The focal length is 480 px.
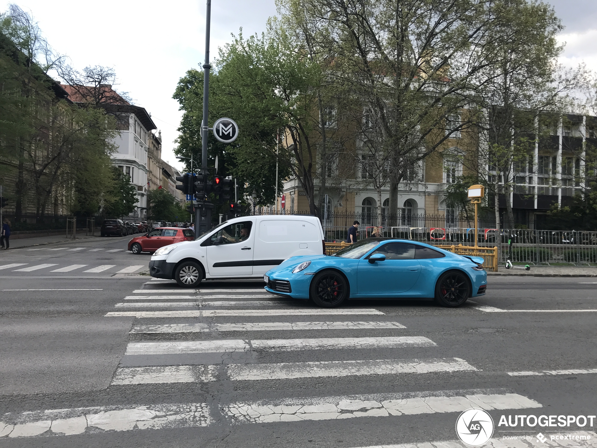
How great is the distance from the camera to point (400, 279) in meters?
9.32

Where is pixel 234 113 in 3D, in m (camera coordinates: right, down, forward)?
(-4.01, -6.91, 29.75)

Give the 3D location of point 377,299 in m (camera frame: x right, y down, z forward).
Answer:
(1.64, 1.56, 9.93)

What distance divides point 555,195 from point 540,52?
31795 millimetres

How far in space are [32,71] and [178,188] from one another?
27514 millimetres

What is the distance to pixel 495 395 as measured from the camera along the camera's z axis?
4.52 meters

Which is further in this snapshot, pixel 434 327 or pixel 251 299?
pixel 251 299

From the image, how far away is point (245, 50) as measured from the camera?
96.6ft

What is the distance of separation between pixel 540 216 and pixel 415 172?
28.5m

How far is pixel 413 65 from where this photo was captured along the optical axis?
2636cm

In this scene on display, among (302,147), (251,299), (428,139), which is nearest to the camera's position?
(251,299)

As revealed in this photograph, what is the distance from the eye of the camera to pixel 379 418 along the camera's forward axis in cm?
392

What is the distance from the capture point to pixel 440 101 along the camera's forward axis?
2647 cm

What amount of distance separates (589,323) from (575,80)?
2419 cm

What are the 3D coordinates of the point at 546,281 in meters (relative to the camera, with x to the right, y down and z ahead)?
(8.70, 2.02, 16.73)

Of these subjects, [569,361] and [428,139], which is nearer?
[569,361]

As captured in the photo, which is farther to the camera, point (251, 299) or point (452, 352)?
point (251, 299)

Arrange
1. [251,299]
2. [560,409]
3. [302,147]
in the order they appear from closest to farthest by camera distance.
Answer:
1. [560,409]
2. [251,299]
3. [302,147]

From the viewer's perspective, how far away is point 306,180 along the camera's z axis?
36.1 meters

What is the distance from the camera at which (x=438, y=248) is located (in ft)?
32.5

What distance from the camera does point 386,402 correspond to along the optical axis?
168 inches

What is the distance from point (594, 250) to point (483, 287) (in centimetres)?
1713

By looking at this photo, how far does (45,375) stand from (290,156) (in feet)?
99.4
